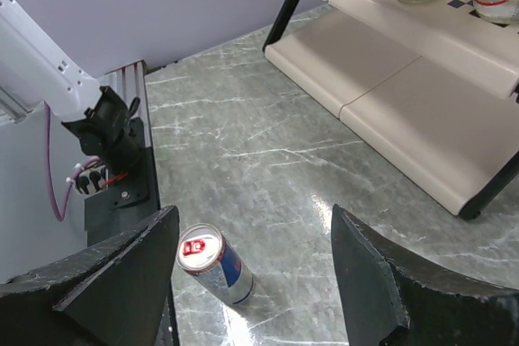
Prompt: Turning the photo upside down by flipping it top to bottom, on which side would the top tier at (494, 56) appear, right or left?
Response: Right.

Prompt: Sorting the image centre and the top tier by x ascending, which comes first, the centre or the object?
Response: The centre.

